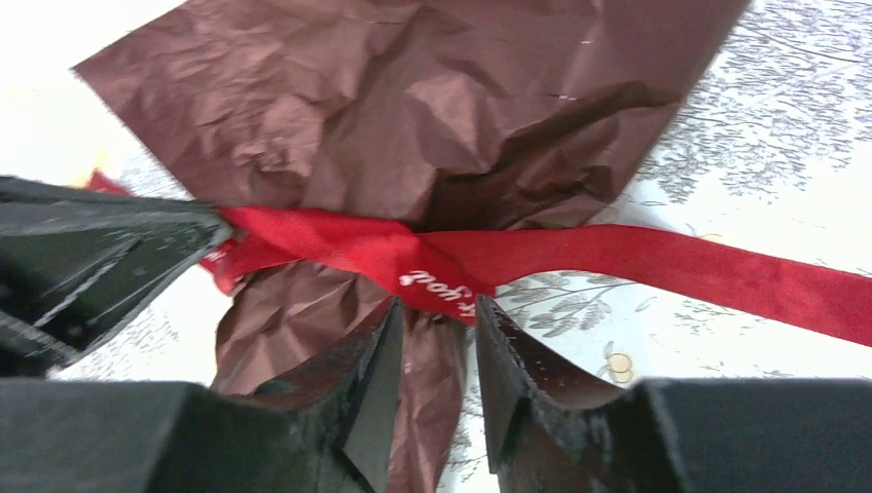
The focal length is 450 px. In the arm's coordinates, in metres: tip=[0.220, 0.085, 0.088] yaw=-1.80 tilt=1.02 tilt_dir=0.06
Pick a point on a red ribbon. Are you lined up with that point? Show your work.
Red ribbon: pixel (431, 267)
Spot straight below the gripper: (462, 303)
Gap right in the image: about -0.010 m
Gap up in the image: about 0.014 m
Image right, in the arm's axes = (cos(yaw), sin(yaw)) = (cos(-1.80), sin(-1.80)) = (-0.227, -0.974)
Image up, in the arm's axes = (-sin(yaw), cos(yaw)) = (0.974, -0.227)
Move = gap right * image right + gap up * image up = -0.010 * (-0.227, -0.974) + 0.014 * (0.974, -0.227) = (0.016, 0.007) m
Goal = tip + move = (0.220, 0.085) + (0.016, 0.007) = (0.236, 0.092) m
Distance to move = sqrt(0.016^2 + 0.007^2) = 0.017 m
Lined up (within 0.02 m)? 0.017 < 0.02, so yes
